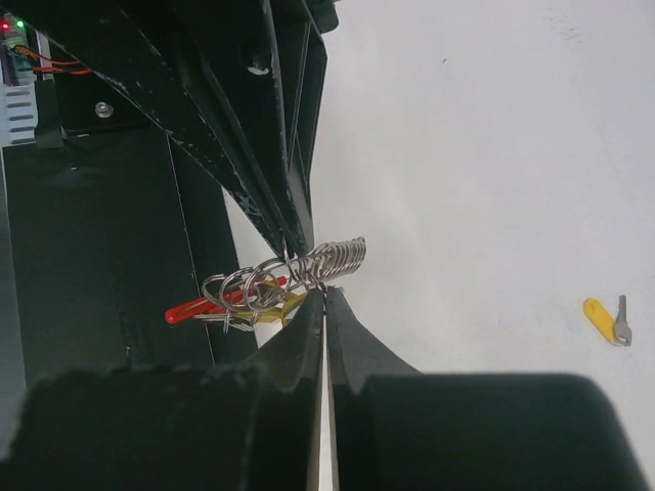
Please compute the straight-line distance between the spot at 539,242 and the spot at 358,100. Answer in m. Close to 0.239 metres.
Roughly how far is the coiled strap at 338,257 from the spot at 106,155 in the actual scene, in m? 0.262 metres or so.
camera-to-spot at 156,188 minus camera-to-spot at 100,32, in m? The spot at 156,188 sits 0.255 metres further back.
Which of the spot at 291,74 and the coiled strap at 338,257 is at the greater distance from the camera? It would be the coiled strap at 338,257.
Which object has the greater depth, the spot at 106,155 or the spot at 539,242? The spot at 539,242.
How far back from the lens is the spot at 358,100, in m? Maybe 0.410 metres.
Camera-to-spot at 591,134 range, in m? 0.466 metres.
